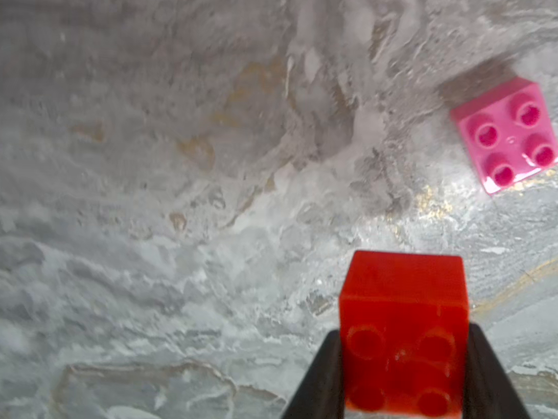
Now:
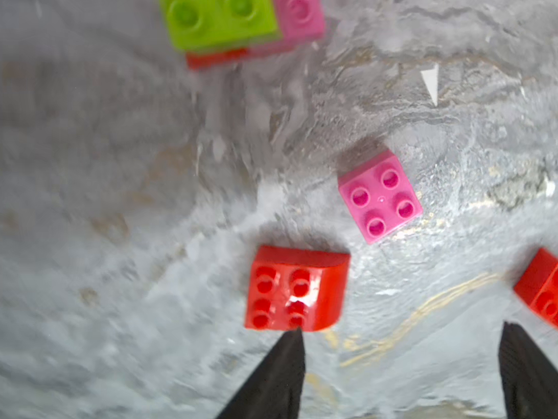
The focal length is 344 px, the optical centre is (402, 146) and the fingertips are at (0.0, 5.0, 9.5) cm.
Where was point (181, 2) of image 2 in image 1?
out of view
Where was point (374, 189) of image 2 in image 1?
[504, 126]
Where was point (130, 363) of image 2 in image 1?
[220, 291]
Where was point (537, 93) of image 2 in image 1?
out of view
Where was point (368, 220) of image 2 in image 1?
[493, 165]
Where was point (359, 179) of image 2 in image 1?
[486, 113]
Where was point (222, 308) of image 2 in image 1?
[311, 248]
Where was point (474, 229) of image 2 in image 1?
out of view
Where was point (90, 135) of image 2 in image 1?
[170, 40]
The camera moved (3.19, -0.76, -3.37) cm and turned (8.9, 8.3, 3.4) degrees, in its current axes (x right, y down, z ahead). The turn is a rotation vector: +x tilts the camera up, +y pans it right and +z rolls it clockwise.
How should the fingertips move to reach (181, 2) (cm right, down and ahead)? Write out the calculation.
In image 1: out of view, so can't triangulate
Depth by eye: about 10.3 cm
Right of the camera: about -6.6 cm
Down from the camera: about -4.0 cm
From the fingertips = (right, down, depth) - fingertips = (-6.6, -4.0, 10.3) - (0.0, 5.0, 9.5) = (-6.6, -9.0, 0.8) cm
Between the fingers? no
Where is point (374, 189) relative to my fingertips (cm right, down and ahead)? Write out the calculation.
In image 1: (504, 126)
Lens distortion: small
Without the rotation = (504, 126) rotated by (-8.9, -8.3, -3.4) degrees = (452, 175)
Disparity in x = 452 - 374 = 78 px
Pixels from centre = 452 - 402 = 50 px
Depth = (focal length * move right - pixels from centre * move ahead) / disparity = (344 * 3.19 - 50 * (-3.37)) / 78 = (1097.36 - (-168.5)) / 78 = 1265.86 / 78 = 16.2 cm
Right of the camera = (x - centre x) * depth / focal length = (374 - 402) * 16.2 / 344 = -1.3 cm
Down from the camera = (y - centre y) * depth / focal length = (189 - 146) * 16.2 / 344 = 2.0 cm
From the fingertips = (right, down, depth) - fingertips = (-1.3, 2.0, 16.2) - (0.0, 5.0, 9.5) = (-1.3, -3.0, 6.7) cm
Between the fingers? no
